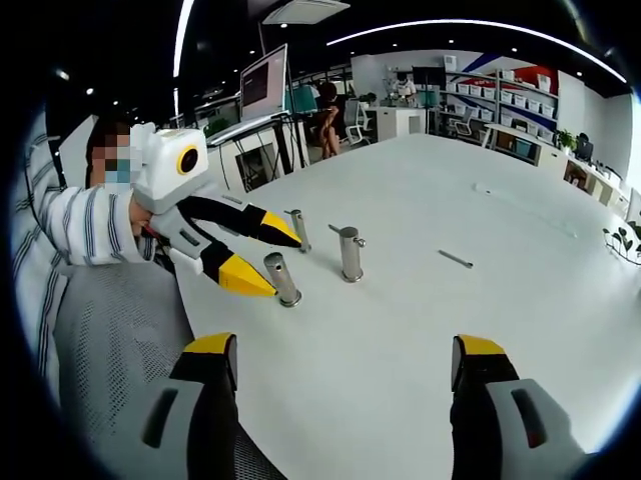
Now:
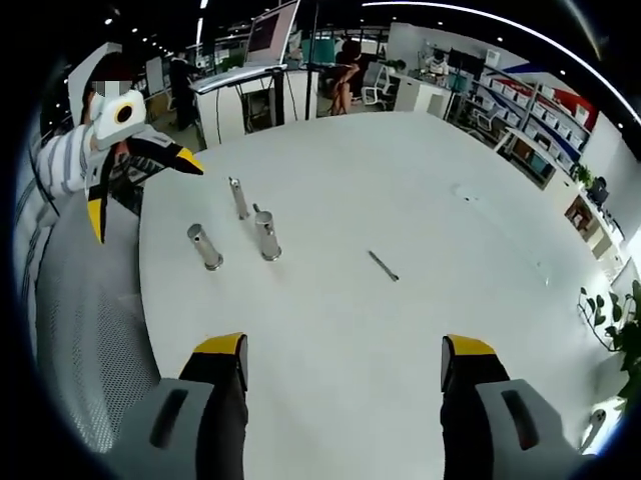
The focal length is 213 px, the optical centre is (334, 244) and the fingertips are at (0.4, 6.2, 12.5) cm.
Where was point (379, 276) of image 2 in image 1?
[457, 268]
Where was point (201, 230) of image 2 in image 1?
[282, 259]
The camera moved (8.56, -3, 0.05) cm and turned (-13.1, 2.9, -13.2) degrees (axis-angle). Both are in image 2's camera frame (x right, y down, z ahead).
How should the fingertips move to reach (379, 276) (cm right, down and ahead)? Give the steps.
Same point in image 1: (457, 268)
Lens distortion: too large to triangulate
Depth by eye ≈ 25.0 cm
Right of the camera = (x - centre x) × depth / focal length = (379 - 334) × 25.0 / 213 = 5.3 cm
Down from the camera = (y - centre y) × depth / focal length = (276 - 244) × 25.0 / 213 = 3.8 cm
Offset = (right, down, depth) - fingertips = (5.3, 3.8, 25.0) - (0.4, 6.2, 12.5) = (4.9, -2.4, 12.5) cm
Would closing now pinch that exact spot? no
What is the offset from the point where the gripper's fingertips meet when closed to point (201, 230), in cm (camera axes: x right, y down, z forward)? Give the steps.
Same point in image 1: (282, 259)
Lens distortion: too large to triangulate
Depth by eye ≈ 19.2 cm
Right of the camera ≈ -13.9 cm
Down from the camera ≈ -1.5 cm
Offset = (right, down, depth) - fingertips = (-13.9, -1.5, 19.2) - (0.4, 6.2, 12.5) = (-14.3, -7.7, 6.7) cm
Would closing now pinch that exact spot? no
